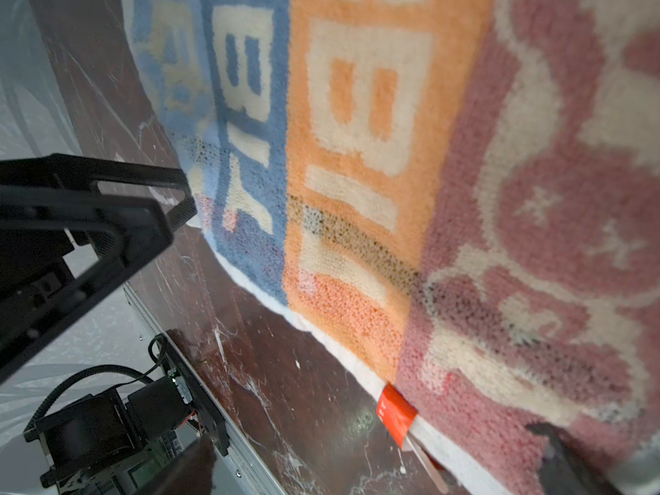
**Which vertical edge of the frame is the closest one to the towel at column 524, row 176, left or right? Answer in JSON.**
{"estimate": "right"}

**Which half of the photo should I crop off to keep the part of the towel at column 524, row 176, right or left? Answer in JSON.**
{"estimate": "left"}

